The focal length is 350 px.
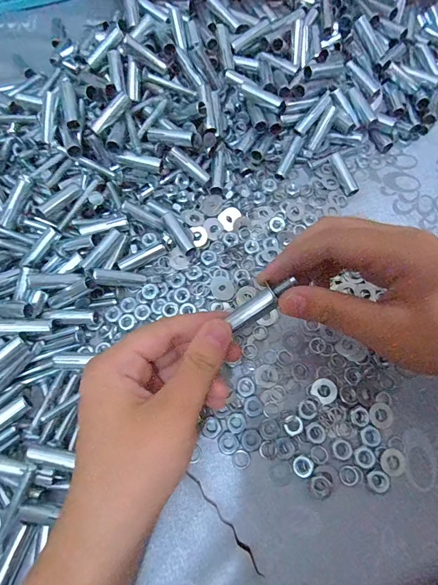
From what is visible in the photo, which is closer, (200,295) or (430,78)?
(200,295)

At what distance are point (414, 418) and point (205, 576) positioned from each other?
165mm

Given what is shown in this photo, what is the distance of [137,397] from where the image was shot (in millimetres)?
167

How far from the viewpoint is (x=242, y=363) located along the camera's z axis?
0.251 metres

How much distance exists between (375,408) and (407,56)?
33.0cm

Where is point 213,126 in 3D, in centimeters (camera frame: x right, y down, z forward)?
(-0.5, -14.0, 29.2)

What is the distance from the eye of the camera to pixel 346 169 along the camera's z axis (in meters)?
0.302

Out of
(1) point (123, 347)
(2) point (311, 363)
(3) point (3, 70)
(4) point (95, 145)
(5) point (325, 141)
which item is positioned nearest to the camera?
(1) point (123, 347)

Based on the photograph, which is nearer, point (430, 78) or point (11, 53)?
point (430, 78)

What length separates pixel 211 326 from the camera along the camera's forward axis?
183 millimetres

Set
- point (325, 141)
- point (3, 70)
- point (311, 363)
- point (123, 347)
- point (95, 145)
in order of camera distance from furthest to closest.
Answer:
point (3, 70), point (325, 141), point (95, 145), point (311, 363), point (123, 347)

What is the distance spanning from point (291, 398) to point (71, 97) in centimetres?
28.9

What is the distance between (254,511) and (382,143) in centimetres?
31.8

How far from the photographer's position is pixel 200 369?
174 mm

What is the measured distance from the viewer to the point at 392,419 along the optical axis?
0.759 ft

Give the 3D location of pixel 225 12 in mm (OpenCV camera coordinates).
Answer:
(6, -259, 320)

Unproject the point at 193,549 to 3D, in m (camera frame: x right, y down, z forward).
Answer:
(-0.016, 0.156, 0.209)

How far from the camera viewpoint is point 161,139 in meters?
0.287

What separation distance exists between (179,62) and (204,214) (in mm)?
136

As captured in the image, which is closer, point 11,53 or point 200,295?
point 200,295

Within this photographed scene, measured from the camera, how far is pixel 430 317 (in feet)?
0.525

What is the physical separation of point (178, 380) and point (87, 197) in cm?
19.2

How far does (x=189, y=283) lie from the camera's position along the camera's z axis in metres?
0.270
